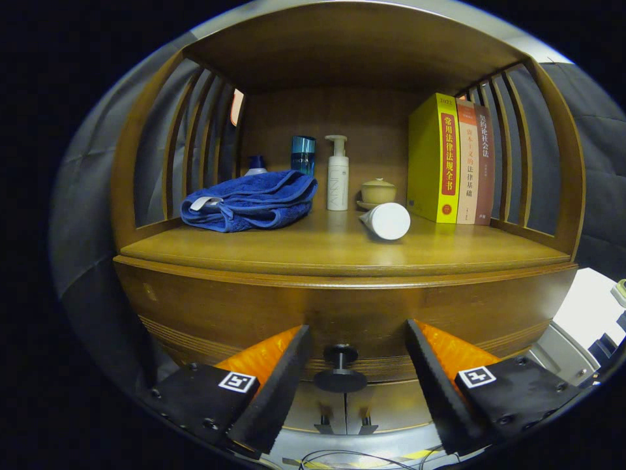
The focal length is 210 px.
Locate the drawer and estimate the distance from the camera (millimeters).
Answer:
(351, 320), 136 millimeters

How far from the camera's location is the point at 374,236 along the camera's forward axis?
0.704 ft

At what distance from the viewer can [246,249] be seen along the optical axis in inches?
7.11

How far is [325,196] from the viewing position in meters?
0.475

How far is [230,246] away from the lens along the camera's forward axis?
18.8cm

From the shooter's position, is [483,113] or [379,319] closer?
[379,319]

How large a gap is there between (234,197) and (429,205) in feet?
1.028

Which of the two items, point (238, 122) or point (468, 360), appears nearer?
point (468, 360)

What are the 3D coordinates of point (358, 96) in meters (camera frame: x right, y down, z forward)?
(0.089, -0.393, 0.414)

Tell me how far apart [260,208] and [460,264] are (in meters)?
0.213

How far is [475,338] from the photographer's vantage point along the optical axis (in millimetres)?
128

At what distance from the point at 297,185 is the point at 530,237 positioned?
364mm

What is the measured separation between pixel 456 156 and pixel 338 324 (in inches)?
13.38

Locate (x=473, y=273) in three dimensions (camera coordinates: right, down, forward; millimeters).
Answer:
(118, 33, 125)

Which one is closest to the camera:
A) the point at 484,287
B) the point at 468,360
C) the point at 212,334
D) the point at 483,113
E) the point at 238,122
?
the point at 468,360

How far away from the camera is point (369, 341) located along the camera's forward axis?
0.455 ft

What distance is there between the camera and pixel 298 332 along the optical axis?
128 millimetres

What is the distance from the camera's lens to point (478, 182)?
0.905ft
